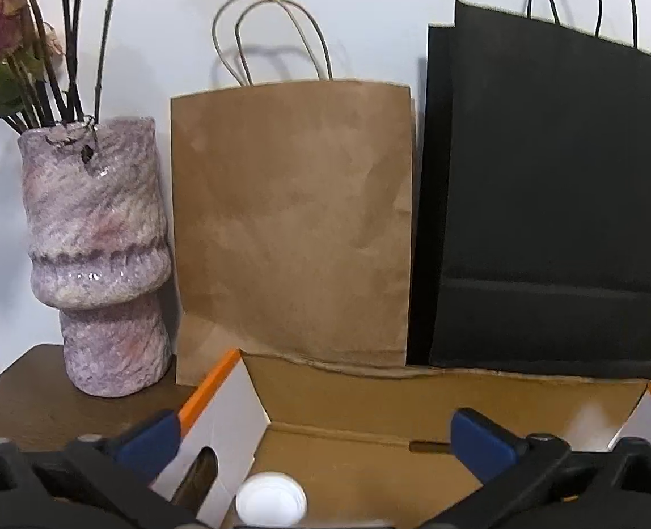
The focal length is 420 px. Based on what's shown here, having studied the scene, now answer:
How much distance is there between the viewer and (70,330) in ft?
1.06

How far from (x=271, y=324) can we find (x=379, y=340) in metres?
0.09

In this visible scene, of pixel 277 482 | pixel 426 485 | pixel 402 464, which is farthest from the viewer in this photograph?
pixel 402 464

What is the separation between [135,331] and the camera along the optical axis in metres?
0.34

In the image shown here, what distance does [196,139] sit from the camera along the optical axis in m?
0.34

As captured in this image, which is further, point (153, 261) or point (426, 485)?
point (153, 261)

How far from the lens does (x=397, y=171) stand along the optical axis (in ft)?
1.07

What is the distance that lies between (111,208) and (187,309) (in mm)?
126

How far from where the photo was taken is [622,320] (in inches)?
11.33

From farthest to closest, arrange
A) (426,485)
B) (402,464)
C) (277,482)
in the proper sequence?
(402,464) → (426,485) → (277,482)

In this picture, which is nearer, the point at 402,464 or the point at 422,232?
the point at 402,464

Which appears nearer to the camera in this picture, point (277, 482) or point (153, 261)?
point (277, 482)

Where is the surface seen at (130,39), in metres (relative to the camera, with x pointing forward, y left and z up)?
(0.354, 0.195, 0.235)

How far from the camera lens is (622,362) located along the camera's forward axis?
29.7 cm

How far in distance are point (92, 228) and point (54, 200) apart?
0.127 ft

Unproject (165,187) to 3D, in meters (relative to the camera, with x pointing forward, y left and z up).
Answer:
(0.383, 0.152, 0.076)

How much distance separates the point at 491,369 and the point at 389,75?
0.882 feet

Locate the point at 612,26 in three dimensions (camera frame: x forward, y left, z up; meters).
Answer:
(0.320, -0.302, 0.263)

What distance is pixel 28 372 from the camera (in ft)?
1.20

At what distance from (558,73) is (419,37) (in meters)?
0.14

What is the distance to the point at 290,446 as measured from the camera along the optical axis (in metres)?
0.29

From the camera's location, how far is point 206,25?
0.35 m

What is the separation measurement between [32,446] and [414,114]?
413 millimetres
